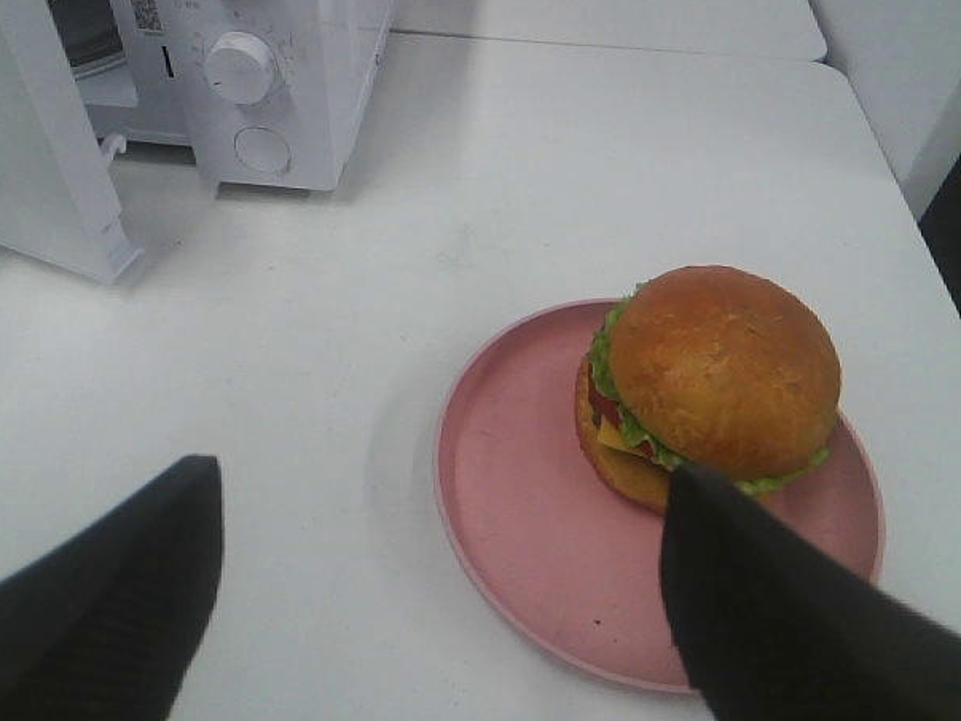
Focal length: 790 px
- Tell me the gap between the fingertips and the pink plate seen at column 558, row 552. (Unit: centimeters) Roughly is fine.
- 27 centimeters.
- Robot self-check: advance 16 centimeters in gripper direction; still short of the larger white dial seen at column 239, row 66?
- Yes.
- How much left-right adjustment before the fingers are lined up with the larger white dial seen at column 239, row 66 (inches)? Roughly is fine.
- 4 inches left.
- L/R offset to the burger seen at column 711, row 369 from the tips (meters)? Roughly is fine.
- 0.11 meters right.
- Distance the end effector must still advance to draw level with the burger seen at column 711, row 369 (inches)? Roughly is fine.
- 8 inches.
